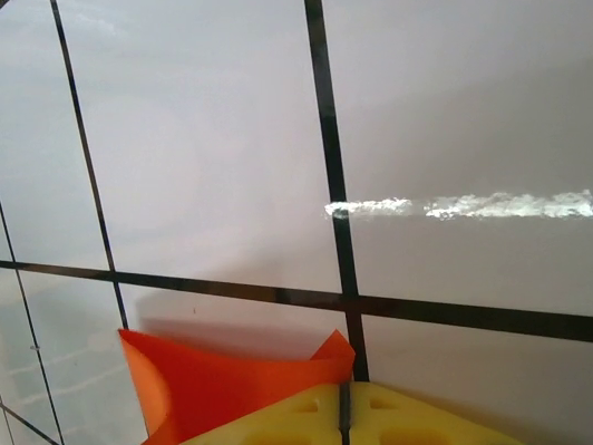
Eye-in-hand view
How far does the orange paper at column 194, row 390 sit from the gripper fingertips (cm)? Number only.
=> 4.5
